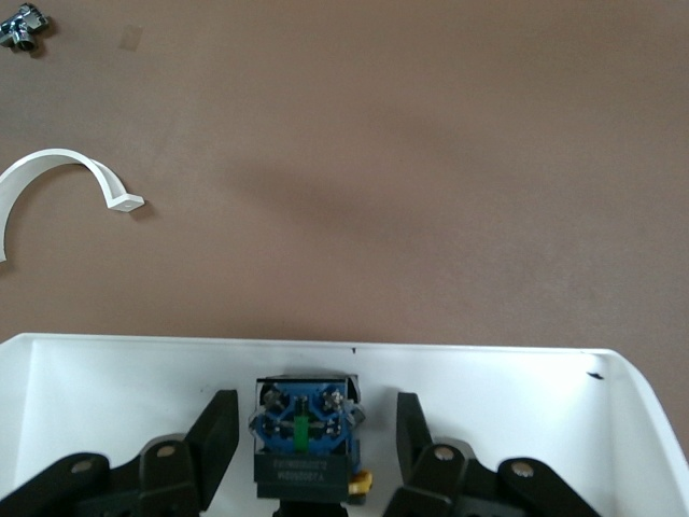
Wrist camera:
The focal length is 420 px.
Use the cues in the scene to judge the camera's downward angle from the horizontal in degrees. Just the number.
78

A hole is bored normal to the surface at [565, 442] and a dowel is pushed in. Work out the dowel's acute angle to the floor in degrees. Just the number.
82

